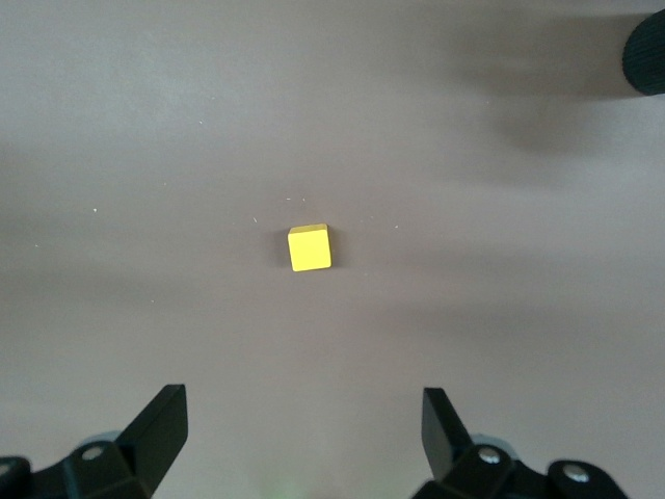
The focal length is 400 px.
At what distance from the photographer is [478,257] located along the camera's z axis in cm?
56.1

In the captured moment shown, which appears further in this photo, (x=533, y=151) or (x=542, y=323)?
(x=542, y=323)

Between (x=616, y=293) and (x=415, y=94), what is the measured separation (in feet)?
1.324

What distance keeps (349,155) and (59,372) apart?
21.45 inches

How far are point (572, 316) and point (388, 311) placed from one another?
10.55 inches

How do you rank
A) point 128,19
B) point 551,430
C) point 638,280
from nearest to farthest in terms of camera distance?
1. point 128,19
2. point 638,280
3. point 551,430

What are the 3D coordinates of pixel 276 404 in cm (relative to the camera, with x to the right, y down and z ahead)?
(-9.0, 23.7, 61.9)

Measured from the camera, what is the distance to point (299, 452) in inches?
25.16

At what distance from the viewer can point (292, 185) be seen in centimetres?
54.0

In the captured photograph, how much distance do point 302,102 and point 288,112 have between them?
0.023 m

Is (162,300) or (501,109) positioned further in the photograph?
(162,300)

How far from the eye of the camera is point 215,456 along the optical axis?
2.108 ft

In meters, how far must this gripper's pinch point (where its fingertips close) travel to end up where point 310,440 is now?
0.528

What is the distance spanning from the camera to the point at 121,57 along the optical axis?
50.4cm

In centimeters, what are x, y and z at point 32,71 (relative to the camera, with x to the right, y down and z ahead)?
(-38.5, -22.9, 50.8)

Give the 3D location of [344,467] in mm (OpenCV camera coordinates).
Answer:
(15, 349, 645)

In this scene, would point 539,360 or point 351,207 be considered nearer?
point 351,207

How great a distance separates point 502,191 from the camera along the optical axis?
1.768 feet

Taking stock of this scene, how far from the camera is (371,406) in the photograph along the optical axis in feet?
2.029

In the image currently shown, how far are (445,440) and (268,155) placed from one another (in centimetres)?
46.7

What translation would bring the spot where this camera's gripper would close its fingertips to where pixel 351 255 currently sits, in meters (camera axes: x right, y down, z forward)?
(0.034, -0.054, 0.398)

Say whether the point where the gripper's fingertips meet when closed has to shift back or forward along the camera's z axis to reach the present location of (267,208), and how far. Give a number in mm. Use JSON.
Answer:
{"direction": "forward", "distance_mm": 383}

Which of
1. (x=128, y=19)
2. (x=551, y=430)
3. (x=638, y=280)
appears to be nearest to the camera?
(x=128, y=19)

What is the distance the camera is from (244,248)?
1.840 ft

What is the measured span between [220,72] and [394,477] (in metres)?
0.658

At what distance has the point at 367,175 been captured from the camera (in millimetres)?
536

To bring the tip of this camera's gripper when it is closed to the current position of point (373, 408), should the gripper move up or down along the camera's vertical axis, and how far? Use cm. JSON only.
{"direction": "down", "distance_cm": 18.2}
